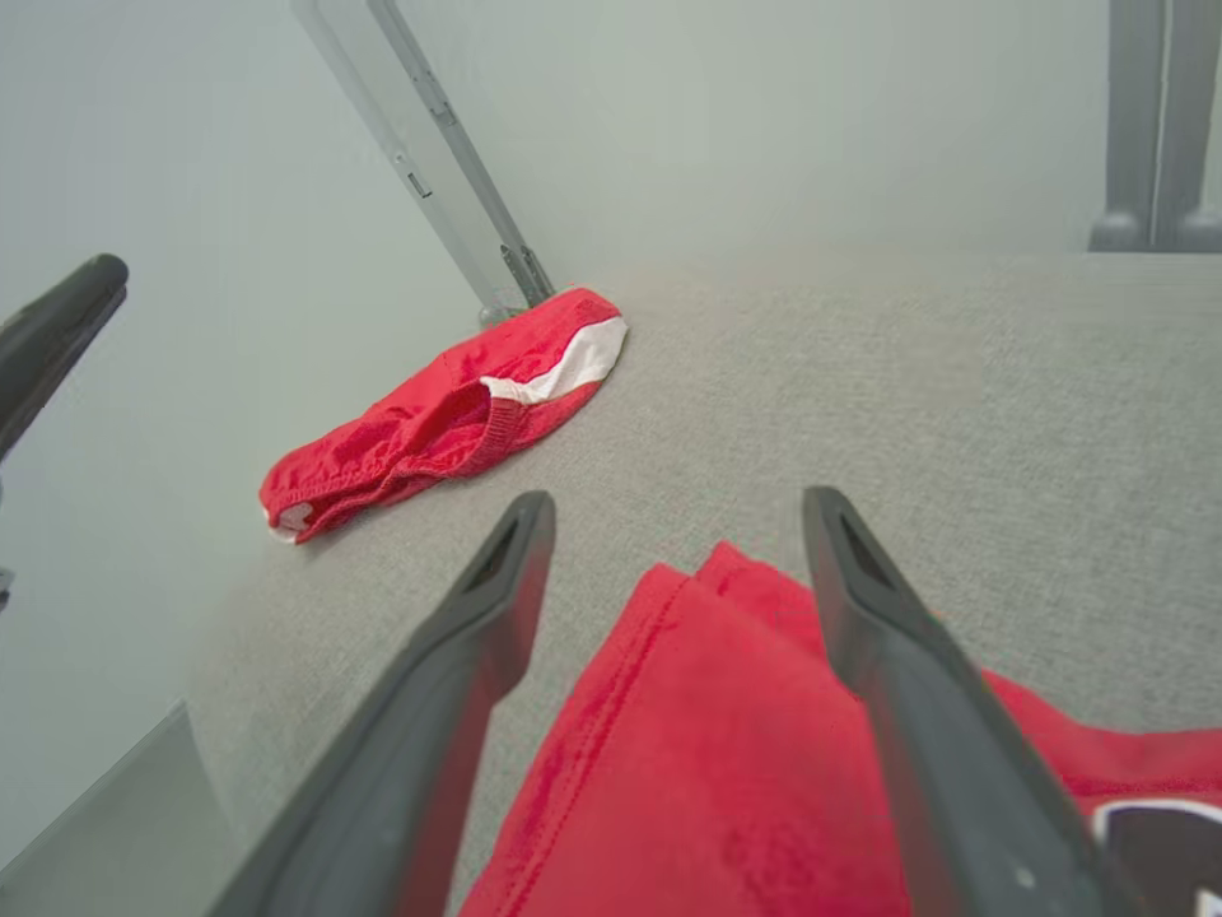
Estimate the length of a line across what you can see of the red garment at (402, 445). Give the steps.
Real span ≈ 27.6 cm
Edge pixels: (266, 520), (626, 323)
Apparent span = sqrt((626 - 266)^2 + (520 - 323)^2) = 410 px
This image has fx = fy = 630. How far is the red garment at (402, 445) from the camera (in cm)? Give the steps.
Distance = focal length * real span / apparent span = 630 * 27.6 / 410 = 42.4 cm
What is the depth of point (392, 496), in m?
0.42
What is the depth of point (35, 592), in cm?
77.7
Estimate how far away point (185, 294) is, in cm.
77.5
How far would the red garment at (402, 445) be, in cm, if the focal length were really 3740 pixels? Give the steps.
Distance = focal length * real span / apparent span = 3740 * 27.6 / 410 = 251.8 cm
